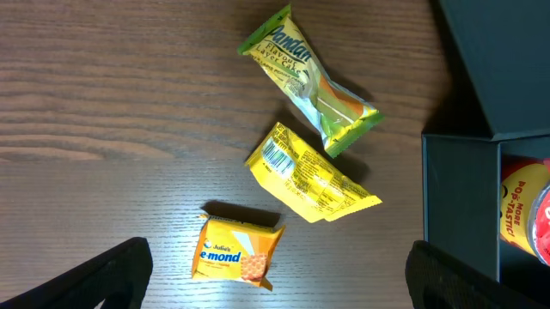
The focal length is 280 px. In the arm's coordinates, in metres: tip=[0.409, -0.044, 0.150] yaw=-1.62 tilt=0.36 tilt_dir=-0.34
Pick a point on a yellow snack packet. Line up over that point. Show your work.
Yellow snack packet: at (290, 170)
Going straight down, the gripper lands at: (258, 177)
Gap right in the picture: about 0.025 m
Gap up in the picture: about 0.007 m
Picture right, in the arm's axes = (cos(yaw), sin(yaw)) = (cos(-1.62), sin(-1.62)) = (-0.049, -0.999)
Picture up, in the arm's axes = (-sin(yaw), cos(yaw)) = (0.999, -0.049)
Move = gap right * picture right + gap up * picture up = 0.025 * (-0.049, -0.999) + 0.007 * (0.999, -0.049) = (0.006, -0.025) m
New position = tip + move = (0.409, -0.044) + (0.006, -0.025) = (0.415, -0.069) m
Distance to move = sqrt(0.006^2 + (-0.025)^2) = 0.026 m
Lined up before the move (within 0.02 m)? 0.026 >= 0.02, so no
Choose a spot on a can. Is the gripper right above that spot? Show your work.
Can: at (526, 174)
Going straight down, the gripper lands at: (258, 177)
Gap right in the picture: about 0.183 m
Gap up in the picture: about 0.011 m
Picture right, in the arm's axes = (cos(yaw), sin(yaw)) = (cos(-1.62), sin(-1.62)) = (-0.049, -0.999)
Picture up, in the arm's axes = (-sin(yaw), cos(yaw)) = (0.999, -0.049)
Move = gap right * picture right + gap up * picture up = 0.183 * (-0.049, -0.999) + 0.011 * (0.999, -0.049) = (0.002, -0.183) m
New position = tip + move = (0.409, -0.044) + (0.002, -0.183) = (0.411, -0.227) m
Distance to move = sqrt(0.002^2 + (-0.183)^2) = 0.183 m
Lined up (within 0.02 m)? 0.183 >= 0.02, so no
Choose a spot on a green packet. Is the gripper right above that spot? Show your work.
Green packet: at (339, 112)
Going straight down, the gripper lands at: (258, 177)
Gap right in the picture: about 0.061 m
Gap up in the picture: about 0.053 m
Picture right, in the arm's axes = (cos(yaw), sin(yaw)) = (cos(-1.62), sin(-1.62)) = (-0.049, -0.999)
Picture up, in the arm's axes = (-sin(yaw), cos(yaw)) = (0.999, -0.049)
Move = gap right * picture right + gap up * picture up = 0.061 * (-0.049, -0.999) + 0.053 * (0.999, -0.049) = (0.050, -0.064) m
New position = tip + move = (0.409, -0.044) + (0.050, -0.064) = (0.459, -0.108) m
Distance to move = sqrt(0.050^2 + (-0.064)^2) = 0.081 m
Lined up (within 0.02 m)? 0.081 >= 0.02, so no
